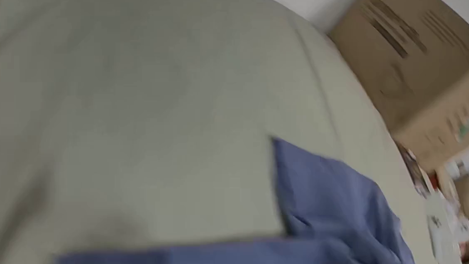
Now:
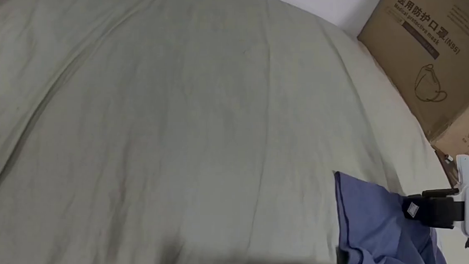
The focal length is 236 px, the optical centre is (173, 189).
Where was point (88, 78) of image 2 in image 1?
[36, 34]
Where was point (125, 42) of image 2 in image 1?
[80, 5]
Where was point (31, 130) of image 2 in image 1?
out of view
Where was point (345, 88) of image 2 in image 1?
[304, 71]
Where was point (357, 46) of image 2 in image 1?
[324, 40]
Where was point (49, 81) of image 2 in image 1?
out of view
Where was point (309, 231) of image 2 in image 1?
[255, 195]
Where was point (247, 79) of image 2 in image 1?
[200, 47]
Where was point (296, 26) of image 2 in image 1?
[261, 12]
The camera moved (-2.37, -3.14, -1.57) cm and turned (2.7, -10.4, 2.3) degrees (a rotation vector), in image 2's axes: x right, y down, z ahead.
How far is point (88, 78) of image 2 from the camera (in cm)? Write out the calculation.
Same point in image 1: (36, 34)
Lens distortion: too large to triangulate
Depth by eye ≈ 26.8 cm
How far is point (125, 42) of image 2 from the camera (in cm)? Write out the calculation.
Same point in image 1: (80, 5)
Lens distortion: too large to triangulate
Depth by eye ≈ 31.6 cm
